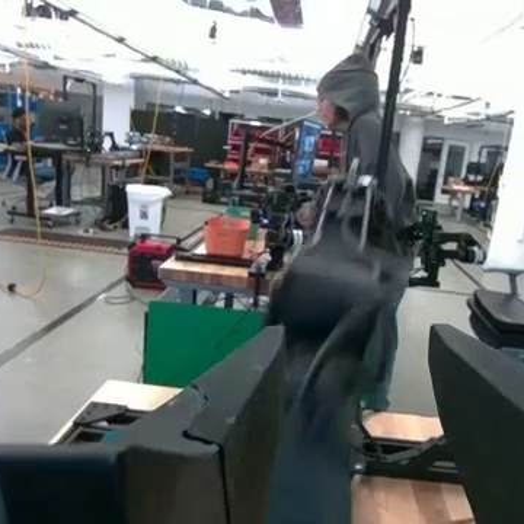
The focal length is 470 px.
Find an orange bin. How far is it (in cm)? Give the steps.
Pixel: (226, 230)
Endpoints: (204, 234), (246, 238)
Apparent size = sqrt((246 - 204)^2 + (238 - 234)^2) = 42 px
Real size ≈ 17.9 cm
Distance = focal length * real size / apparent size = 470 * 17.9 / 42 = 200.3 cm
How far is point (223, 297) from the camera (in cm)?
178.7
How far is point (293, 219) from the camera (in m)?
1.858
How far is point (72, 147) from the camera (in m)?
5.179
